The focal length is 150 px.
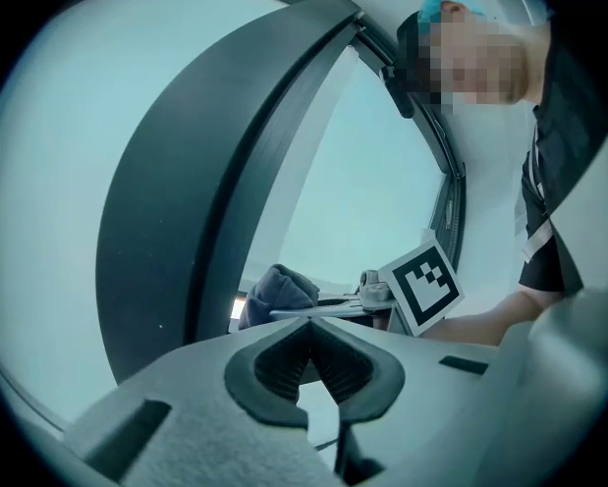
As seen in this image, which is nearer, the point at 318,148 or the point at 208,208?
the point at 208,208

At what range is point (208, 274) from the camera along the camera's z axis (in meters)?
0.111

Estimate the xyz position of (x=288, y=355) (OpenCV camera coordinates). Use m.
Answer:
(-0.010, 0.068, 0.077)

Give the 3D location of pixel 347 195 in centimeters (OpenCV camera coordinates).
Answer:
(11.6, -12.9, 38.1)

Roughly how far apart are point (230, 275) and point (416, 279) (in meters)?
0.158

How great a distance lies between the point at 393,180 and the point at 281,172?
1.274ft

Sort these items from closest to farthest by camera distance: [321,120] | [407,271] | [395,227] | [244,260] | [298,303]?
[407,271] → [244,260] → [298,303] → [321,120] → [395,227]

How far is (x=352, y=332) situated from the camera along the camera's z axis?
78 millimetres

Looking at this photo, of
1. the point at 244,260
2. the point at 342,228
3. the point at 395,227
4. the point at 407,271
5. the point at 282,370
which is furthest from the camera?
the point at 395,227

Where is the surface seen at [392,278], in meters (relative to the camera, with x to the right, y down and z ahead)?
(0.071, 0.028, 0.107)

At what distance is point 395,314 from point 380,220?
425mm

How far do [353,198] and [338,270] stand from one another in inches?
8.44

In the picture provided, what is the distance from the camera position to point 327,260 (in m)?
0.410

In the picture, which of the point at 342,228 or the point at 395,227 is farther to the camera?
the point at 395,227

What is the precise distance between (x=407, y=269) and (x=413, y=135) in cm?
65.7

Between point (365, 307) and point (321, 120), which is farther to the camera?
point (321, 120)

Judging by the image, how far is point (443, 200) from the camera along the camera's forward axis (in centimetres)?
58.0

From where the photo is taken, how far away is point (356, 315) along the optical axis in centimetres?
11.7

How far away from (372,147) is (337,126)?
13.5 cm

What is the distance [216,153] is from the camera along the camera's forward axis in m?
0.081

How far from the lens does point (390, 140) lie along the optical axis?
392 millimetres

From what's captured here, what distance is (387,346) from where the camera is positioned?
6.1cm

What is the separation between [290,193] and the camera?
31.6cm
